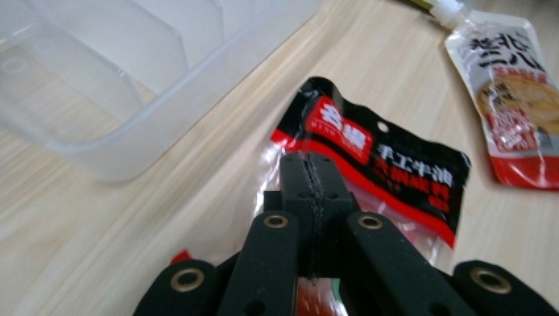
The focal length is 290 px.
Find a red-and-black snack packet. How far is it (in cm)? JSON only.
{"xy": [408, 169], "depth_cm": 16.8}
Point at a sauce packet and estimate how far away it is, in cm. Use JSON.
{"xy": [492, 44], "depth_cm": 22.0}
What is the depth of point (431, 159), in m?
0.175
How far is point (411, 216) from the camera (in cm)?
14.9
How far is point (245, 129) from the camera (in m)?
0.174
